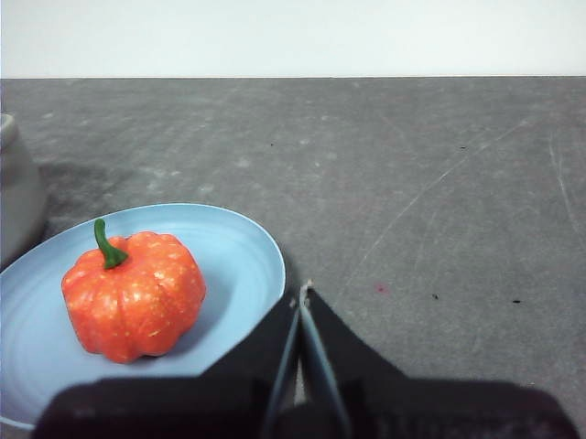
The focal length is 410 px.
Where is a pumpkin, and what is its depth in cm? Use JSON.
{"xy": [132, 294], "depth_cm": 22.7}
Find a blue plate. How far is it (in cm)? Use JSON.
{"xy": [237, 247], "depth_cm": 33.2}
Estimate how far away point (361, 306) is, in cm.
28.4
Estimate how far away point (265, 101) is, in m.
0.642
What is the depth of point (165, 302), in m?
0.233
